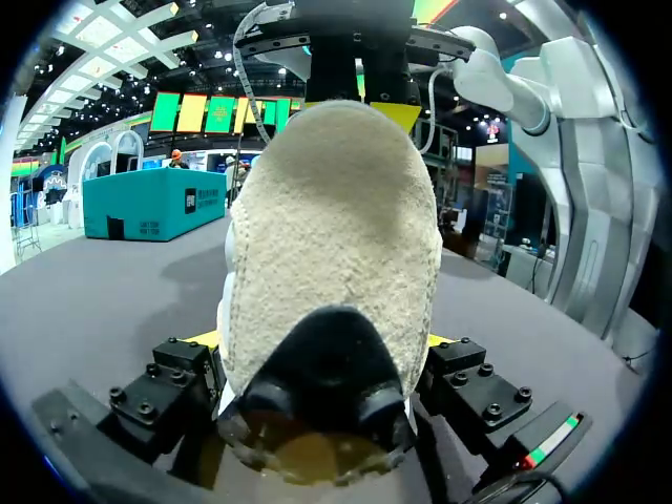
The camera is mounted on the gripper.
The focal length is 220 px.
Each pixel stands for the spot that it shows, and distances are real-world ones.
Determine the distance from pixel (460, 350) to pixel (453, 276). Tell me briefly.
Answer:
They're about 11.0 in apart.
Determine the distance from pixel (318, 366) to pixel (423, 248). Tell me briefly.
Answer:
They're about 1.7 in apart.
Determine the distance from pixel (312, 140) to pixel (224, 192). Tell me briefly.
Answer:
They're about 27.0 in apart.
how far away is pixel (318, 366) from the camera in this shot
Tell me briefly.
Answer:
1.9 in from the camera.
